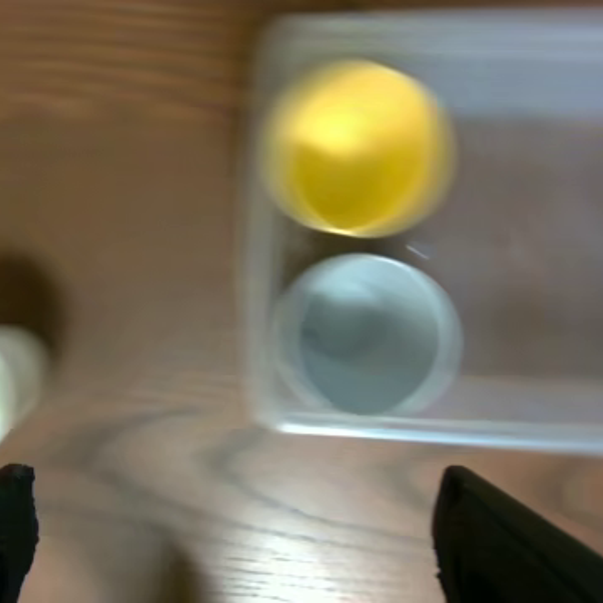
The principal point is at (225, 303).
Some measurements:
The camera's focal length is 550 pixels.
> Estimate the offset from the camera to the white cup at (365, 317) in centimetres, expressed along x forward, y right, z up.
(33.6, 8.6, -0.9)
